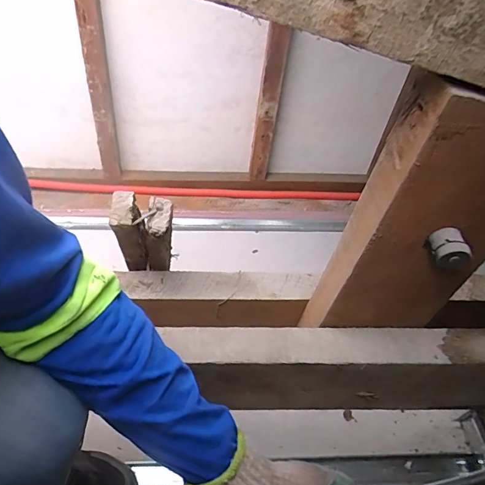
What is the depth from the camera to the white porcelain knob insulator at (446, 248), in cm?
32.0
